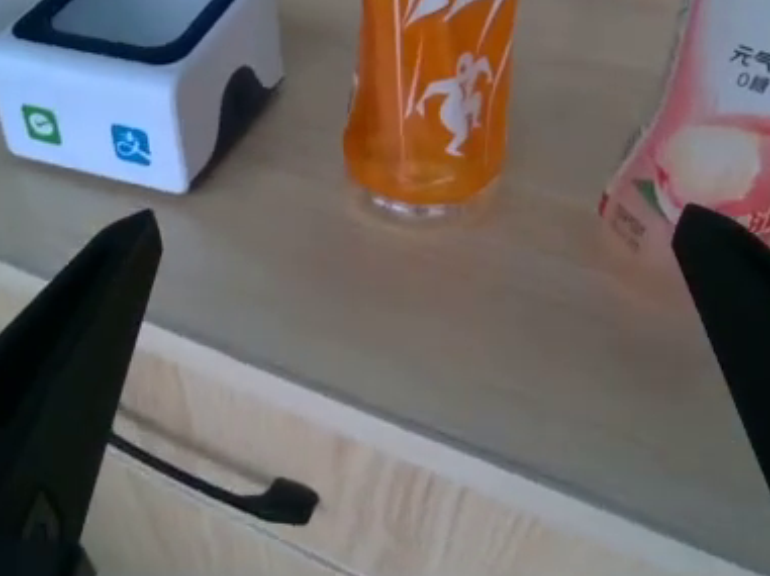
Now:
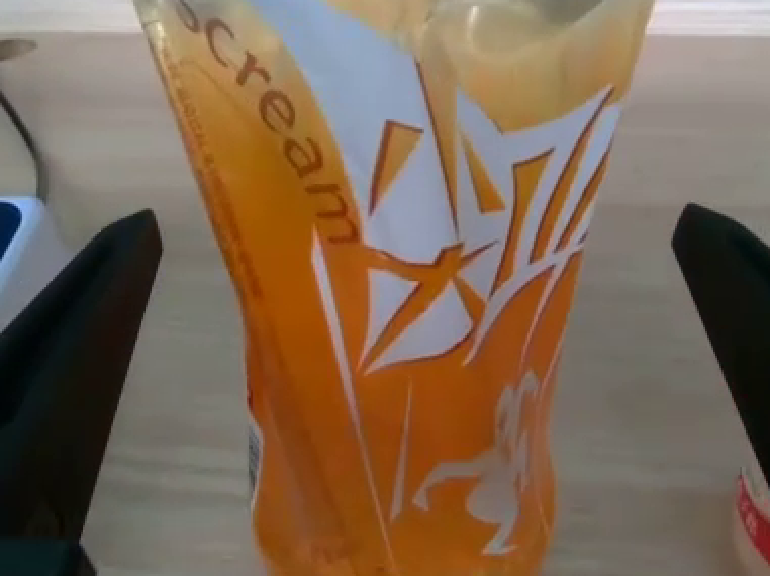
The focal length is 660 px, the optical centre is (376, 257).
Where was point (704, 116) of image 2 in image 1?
hidden
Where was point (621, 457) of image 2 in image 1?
[554, 172]
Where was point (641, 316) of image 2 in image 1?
[611, 118]
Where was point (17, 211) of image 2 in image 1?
out of view
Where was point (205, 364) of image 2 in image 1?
[336, 90]
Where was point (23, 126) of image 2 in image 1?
out of view
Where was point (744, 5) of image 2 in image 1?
out of view
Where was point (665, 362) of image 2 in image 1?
[610, 141]
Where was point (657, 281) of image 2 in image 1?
[635, 105]
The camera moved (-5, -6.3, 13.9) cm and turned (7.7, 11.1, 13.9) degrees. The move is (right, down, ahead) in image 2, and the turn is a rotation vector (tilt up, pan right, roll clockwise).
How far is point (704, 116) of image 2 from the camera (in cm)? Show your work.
Same point in image 1: hidden, so can't triangulate
Estimated depth ~ 32.7 cm
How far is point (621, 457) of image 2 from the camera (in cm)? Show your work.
Same point in image 1: (554, 172)
Lens distortion: small
With the camera's turn undone = (554, 172) rotated by (-7.7, -11.1, -13.9) degrees = (408, 238)
Disparity in y = 238 - 457 = -219 px
Pixels from centre = 238 - 257 = -19 px
Depth = (focal length * move down - pixels from centre * move ahead) / disparity = (660 * (-6.3) - (-19) * 13.9) / (-219) = (-4158 - (-264.1)) / (-219) = -3893.9 / (-219) = 17.8 cm
